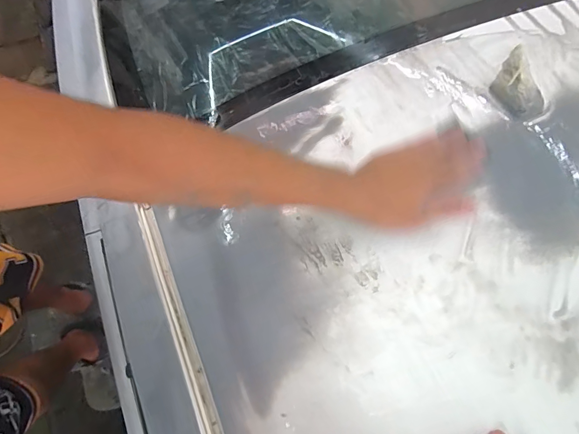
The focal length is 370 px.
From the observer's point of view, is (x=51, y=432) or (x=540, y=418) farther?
(x=51, y=432)

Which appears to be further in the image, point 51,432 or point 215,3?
point 51,432

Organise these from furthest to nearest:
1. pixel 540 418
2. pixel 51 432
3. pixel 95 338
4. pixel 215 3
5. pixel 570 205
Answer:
pixel 51 432, pixel 95 338, pixel 215 3, pixel 570 205, pixel 540 418

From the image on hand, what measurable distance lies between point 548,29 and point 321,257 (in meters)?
0.46

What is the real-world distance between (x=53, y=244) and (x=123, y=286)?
162.0 cm

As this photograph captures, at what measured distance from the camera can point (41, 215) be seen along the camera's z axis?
178.2cm

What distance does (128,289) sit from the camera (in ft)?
1.60

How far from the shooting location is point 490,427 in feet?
1.17

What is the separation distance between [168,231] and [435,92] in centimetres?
39.9

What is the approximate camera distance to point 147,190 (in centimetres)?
30.7

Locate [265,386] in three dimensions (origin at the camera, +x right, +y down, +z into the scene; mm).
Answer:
(-26, 183, 401)

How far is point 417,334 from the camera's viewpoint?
0.39 meters

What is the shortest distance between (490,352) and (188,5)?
2.518ft

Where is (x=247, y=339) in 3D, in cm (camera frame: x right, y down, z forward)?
(-4.8, 14.0, 42.3)

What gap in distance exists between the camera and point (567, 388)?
0.37 meters

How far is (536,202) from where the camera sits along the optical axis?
0.42 metres

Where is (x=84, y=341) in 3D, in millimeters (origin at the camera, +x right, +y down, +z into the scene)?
(-598, 363, 1084)

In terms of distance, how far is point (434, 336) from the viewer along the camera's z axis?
0.39 meters

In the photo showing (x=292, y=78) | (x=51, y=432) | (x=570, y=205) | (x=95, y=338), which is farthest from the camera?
(x=51, y=432)

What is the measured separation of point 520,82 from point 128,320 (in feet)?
1.88

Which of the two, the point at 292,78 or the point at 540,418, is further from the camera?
the point at 292,78

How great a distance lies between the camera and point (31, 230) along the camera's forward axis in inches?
70.11

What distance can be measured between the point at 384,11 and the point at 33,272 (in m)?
0.76
